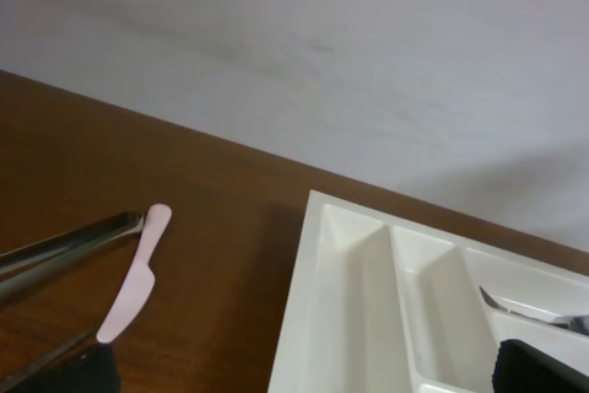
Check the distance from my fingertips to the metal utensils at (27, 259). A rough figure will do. About 0.31m straight-line.
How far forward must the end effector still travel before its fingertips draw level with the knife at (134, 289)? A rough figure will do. Close to 0.19m.
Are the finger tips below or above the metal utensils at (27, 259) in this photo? In the photo, the finger tips are below the metal utensils at (27, 259).
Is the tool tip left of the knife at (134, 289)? Nope.
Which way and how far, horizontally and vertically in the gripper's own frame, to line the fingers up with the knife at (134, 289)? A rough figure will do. Move 0.14m left and 0.12m down.
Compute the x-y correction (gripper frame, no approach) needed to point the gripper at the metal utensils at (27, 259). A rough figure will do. It's 0.22m left and 0.09m down.
